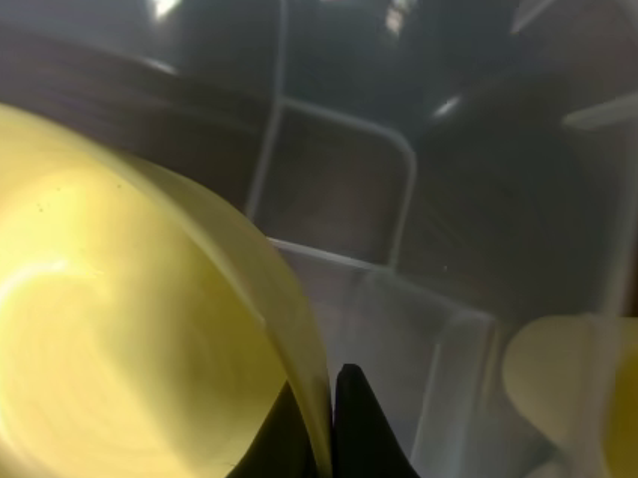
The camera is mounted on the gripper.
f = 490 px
- depth of the spot at pixel (512, 415): 253 millimeters
- the spot at pixel (488, 209) z distance from camera: 253 millimeters
- farthest of the spot at pixel (151, 295) and the spot at pixel (367, 151): The spot at pixel (367, 151)
- the spot at pixel (12, 311) distance from viewpoint: 116 millimeters
- depth at the spot at pixel (301, 227): 232 millimeters
- camera depth of the spot at pixel (60, 376): 116 millimeters
